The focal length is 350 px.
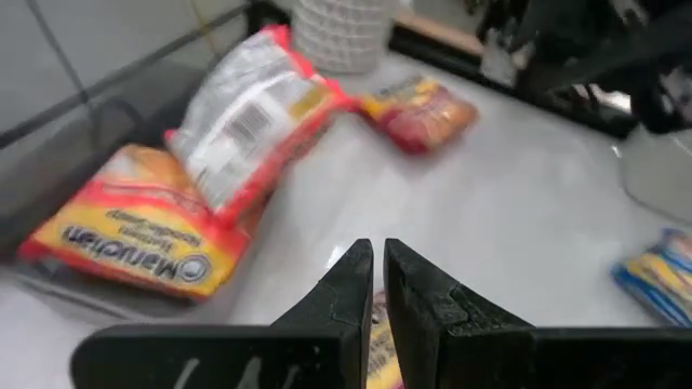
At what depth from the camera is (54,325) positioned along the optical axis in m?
0.227

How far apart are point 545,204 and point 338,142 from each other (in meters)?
0.246

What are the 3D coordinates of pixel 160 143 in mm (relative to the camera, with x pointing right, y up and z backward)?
(-173, 50, -320)

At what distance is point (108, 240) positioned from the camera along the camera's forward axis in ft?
0.757

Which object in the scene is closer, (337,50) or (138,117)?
(138,117)

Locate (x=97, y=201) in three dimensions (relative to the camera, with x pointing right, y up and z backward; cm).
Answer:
(-17.5, -0.3, -24.2)

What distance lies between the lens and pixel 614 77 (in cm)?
21.9

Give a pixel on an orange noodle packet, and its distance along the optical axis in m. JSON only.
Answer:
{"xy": [123, 243], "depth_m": 0.232}

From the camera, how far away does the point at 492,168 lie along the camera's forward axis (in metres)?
0.421

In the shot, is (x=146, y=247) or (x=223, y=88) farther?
(x=223, y=88)

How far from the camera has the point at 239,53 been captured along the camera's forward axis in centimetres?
26.8

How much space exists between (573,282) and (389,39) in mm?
436

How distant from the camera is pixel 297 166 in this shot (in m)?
0.361

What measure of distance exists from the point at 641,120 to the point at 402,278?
0.811 ft

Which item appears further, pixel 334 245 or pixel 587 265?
pixel 587 265

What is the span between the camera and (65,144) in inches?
9.21

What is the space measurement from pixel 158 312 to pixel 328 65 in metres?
0.364

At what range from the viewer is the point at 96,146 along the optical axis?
0.260 metres
